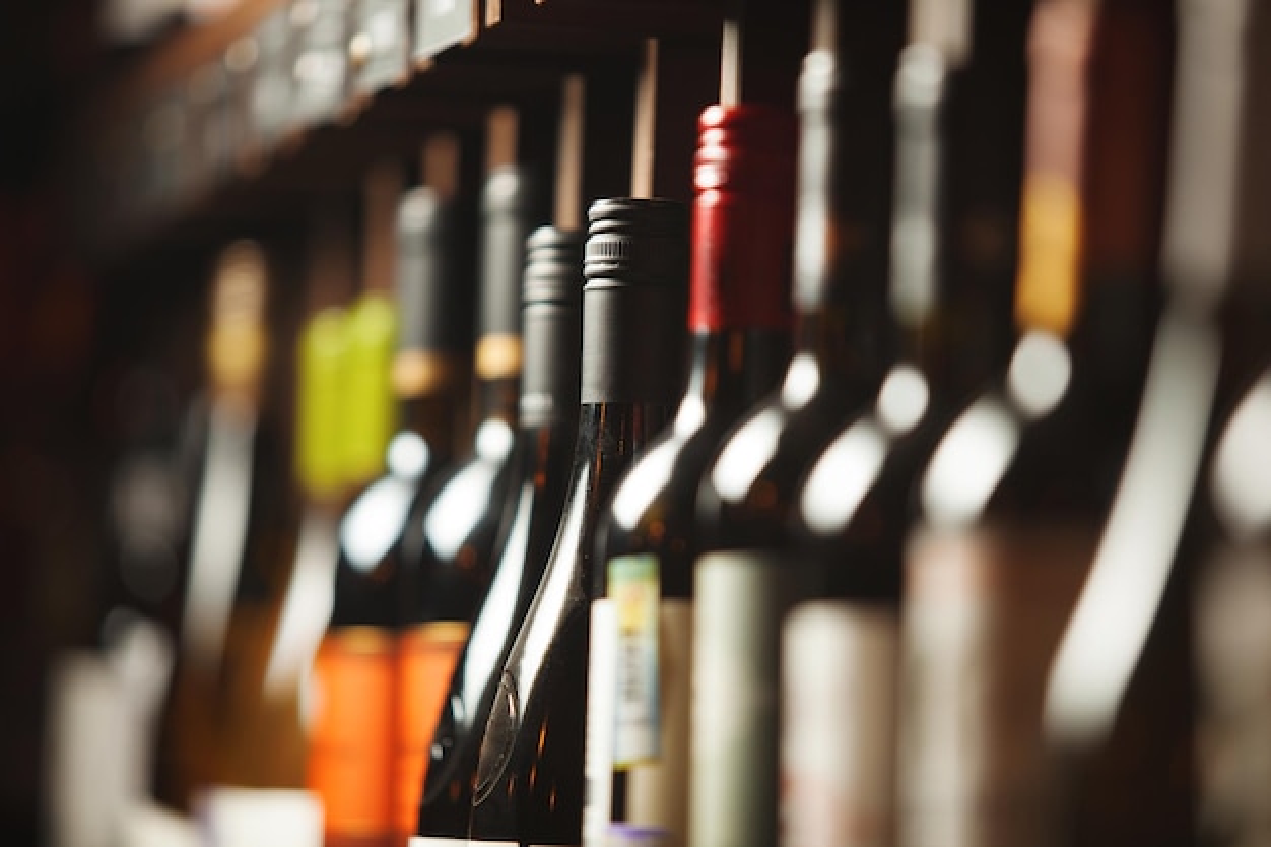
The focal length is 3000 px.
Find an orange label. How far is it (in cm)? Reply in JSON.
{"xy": [421, 707], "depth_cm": 92.2}
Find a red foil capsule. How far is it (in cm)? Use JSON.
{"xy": [742, 218], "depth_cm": 74.7}
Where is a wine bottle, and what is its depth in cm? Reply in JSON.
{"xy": [234, 567], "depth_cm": 140.0}
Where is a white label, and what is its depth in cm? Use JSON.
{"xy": [636, 659], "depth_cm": 74.7}
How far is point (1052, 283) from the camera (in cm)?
71.7
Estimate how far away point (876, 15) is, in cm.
82.0
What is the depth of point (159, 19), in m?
1.360
